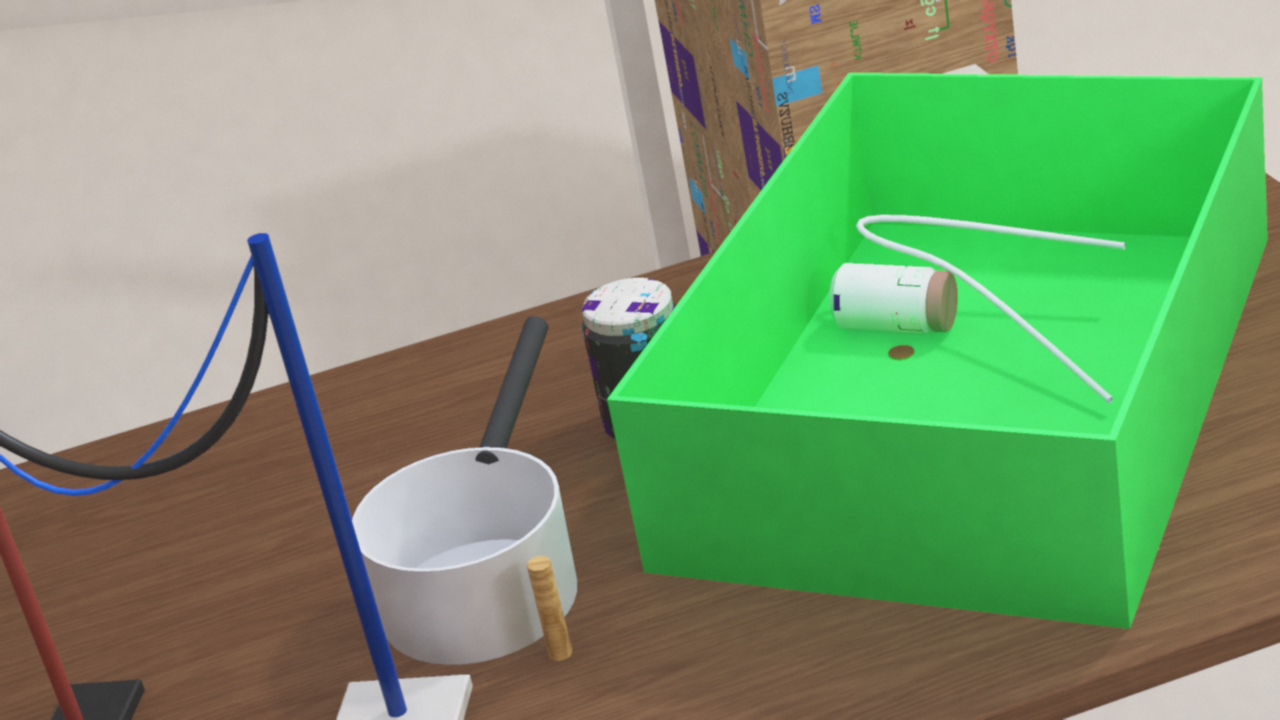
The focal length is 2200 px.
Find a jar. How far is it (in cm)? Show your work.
Location: (893, 298)
Endpoints: (830, 295), (957, 302)
Size in pixels = sqrt((957 - 830)^2 + (302 - 295)^2) = 127 px
Actual size ≈ 11.7 cm
Depth = focal length * actual size / size in pixels = 2200 * 11.7 / 127 = 202.7 cm
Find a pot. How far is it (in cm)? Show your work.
Location: (467, 527)
Endpoints: (358, 506), (557, 483)
Size in pixels = sqrt((557 - 358)^2 + (506 - 483)^2) = 200 px
Actual size ≈ 16.4 cm
Depth = focal length * actual size / size in pixels = 2200 * 16.4 / 200 = 180.4 cm
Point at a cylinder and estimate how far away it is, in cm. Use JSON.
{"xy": [549, 608], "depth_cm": 169.9}
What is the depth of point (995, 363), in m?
1.984
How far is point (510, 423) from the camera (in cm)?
186.3
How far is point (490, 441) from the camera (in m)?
1.840
